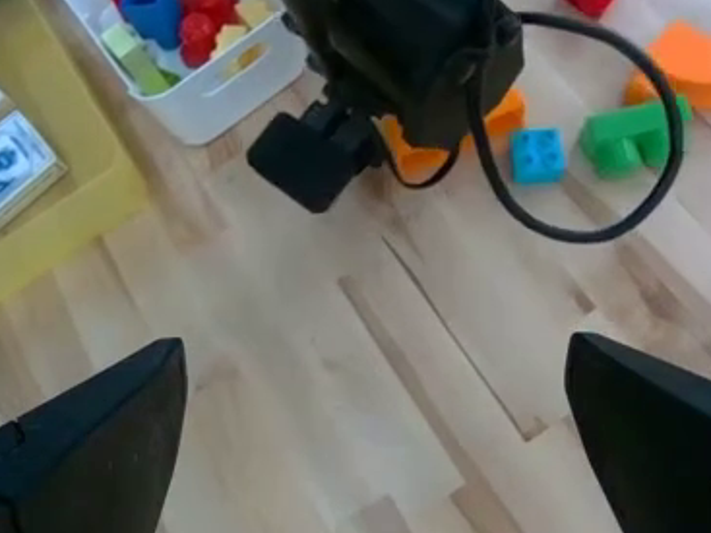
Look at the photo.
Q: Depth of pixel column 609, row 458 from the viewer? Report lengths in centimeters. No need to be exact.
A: 10
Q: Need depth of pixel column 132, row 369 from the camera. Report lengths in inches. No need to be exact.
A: 4
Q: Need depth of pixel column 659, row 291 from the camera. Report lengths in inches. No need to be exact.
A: 16
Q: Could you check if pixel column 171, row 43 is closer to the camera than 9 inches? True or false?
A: false
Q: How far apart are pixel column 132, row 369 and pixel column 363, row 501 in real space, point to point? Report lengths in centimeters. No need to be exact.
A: 33
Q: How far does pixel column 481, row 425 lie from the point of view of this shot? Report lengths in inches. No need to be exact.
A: 16
